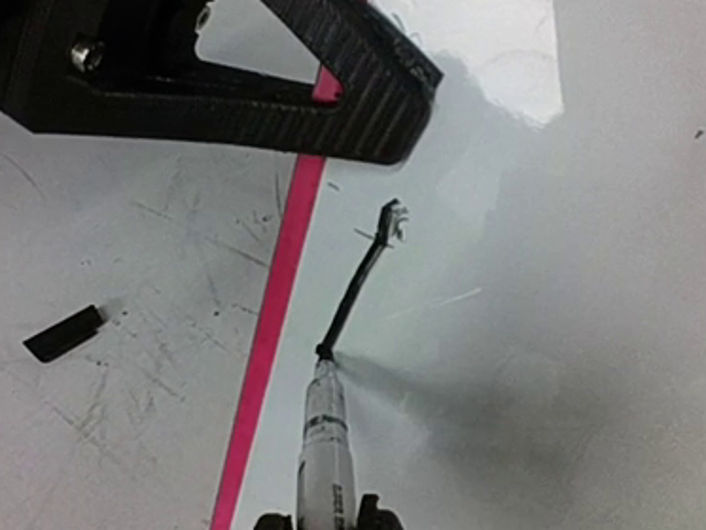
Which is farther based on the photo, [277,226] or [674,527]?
[277,226]

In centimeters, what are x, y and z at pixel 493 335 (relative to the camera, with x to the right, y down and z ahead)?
(2.8, 1.4, 12.6)

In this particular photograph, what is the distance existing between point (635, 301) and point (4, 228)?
356 mm

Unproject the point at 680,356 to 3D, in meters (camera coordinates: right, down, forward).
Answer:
(0.062, 0.018, 0.114)

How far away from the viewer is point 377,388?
139mm

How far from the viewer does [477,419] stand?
13.4 cm

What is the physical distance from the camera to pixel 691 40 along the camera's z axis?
0.095 metres

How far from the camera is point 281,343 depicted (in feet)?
0.466

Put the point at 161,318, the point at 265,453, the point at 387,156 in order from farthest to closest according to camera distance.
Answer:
the point at 161,318, the point at 265,453, the point at 387,156

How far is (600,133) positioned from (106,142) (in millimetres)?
363

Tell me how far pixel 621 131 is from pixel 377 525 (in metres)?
0.076

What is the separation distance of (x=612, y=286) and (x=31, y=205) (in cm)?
35.3

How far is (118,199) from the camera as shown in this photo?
371 millimetres

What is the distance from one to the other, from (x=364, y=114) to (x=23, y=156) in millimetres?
356

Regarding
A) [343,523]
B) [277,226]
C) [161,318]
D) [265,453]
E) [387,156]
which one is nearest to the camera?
[343,523]

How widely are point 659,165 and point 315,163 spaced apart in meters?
0.065

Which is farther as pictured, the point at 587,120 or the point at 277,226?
the point at 277,226

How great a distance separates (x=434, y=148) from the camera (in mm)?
118

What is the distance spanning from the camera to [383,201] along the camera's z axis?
0.407 feet

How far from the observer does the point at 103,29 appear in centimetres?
10.9

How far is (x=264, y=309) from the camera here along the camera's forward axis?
0.461 ft

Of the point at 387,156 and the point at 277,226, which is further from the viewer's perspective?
the point at 277,226

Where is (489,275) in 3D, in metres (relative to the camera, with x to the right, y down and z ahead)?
(0.026, 0.002, 0.122)
